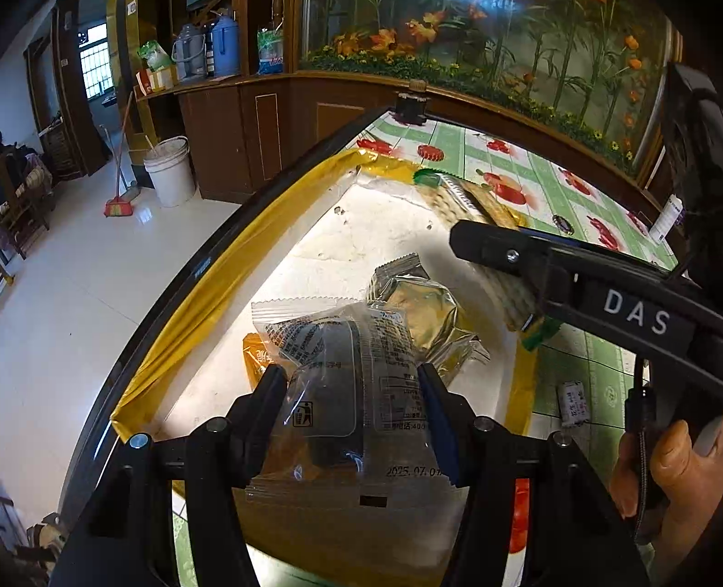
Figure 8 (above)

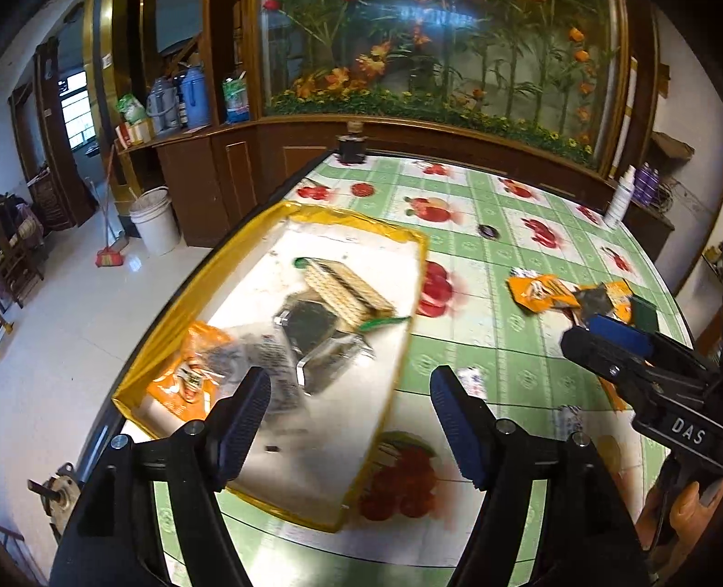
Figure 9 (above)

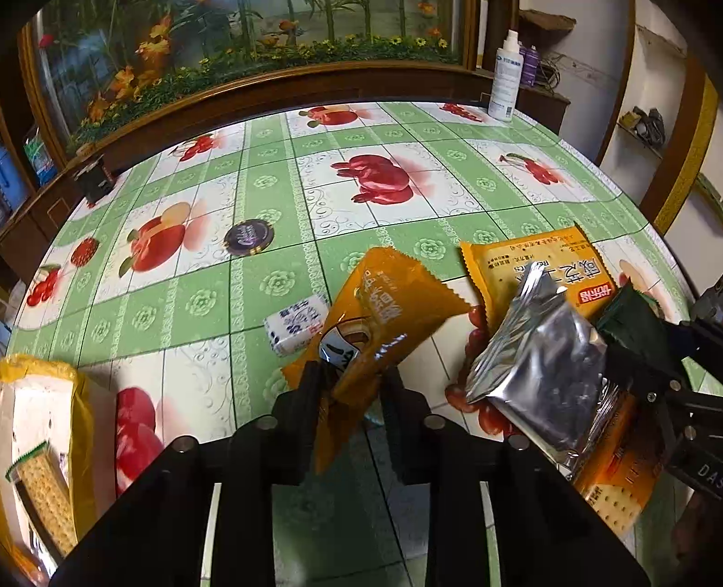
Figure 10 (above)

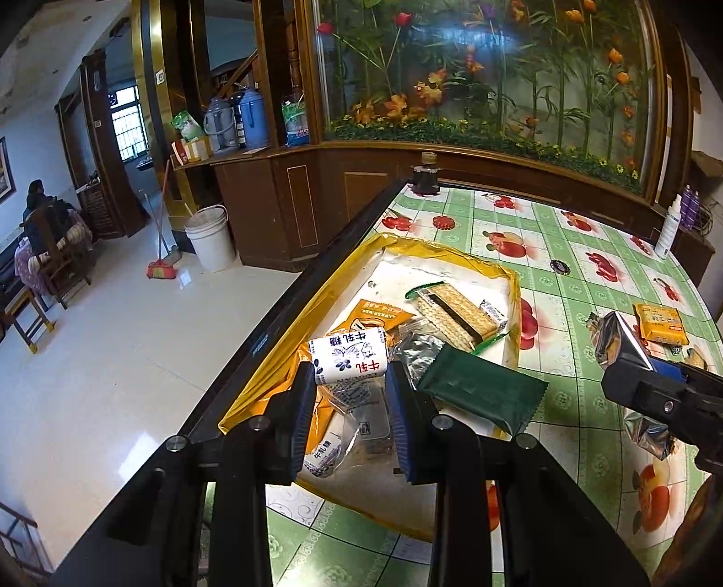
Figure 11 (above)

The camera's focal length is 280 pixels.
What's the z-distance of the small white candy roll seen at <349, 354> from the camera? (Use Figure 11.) 0.119 meters
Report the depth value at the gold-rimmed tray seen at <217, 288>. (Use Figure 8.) 0.150 meters
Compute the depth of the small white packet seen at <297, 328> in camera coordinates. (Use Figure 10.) 0.133 meters
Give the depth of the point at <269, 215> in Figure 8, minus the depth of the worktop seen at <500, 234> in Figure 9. -0.217 meters
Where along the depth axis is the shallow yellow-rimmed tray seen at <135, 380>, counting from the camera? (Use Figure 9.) 0.159 meters
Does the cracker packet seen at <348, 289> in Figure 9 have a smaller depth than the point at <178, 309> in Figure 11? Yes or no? yes
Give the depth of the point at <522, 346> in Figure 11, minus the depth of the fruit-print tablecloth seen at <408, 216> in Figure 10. 0.058 meters
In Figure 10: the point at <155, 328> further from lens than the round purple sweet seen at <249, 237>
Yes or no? no
